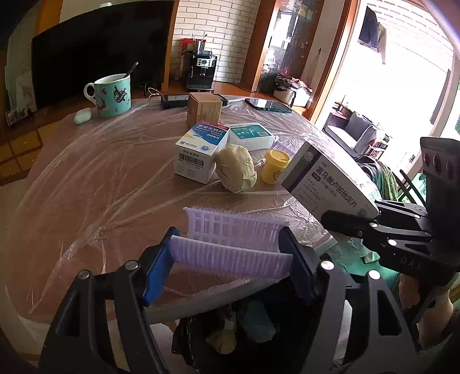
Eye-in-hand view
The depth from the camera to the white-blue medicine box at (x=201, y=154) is 187 millimetres.
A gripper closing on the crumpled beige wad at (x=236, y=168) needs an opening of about 45 millimetres.
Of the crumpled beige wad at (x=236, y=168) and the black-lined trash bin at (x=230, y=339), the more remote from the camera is the black-lined trash bin.
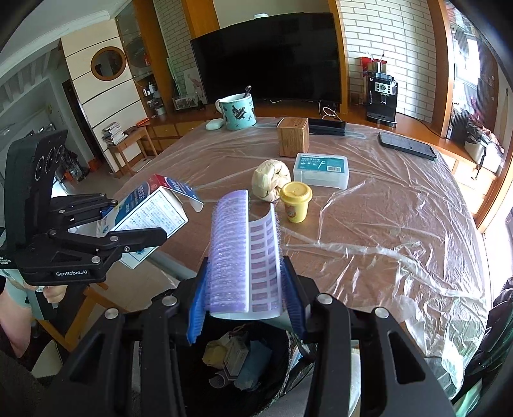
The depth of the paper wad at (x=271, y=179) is 236 millimetres.
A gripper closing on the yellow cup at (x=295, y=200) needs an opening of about 32 millimetres.
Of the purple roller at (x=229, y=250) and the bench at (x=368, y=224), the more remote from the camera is the bench.
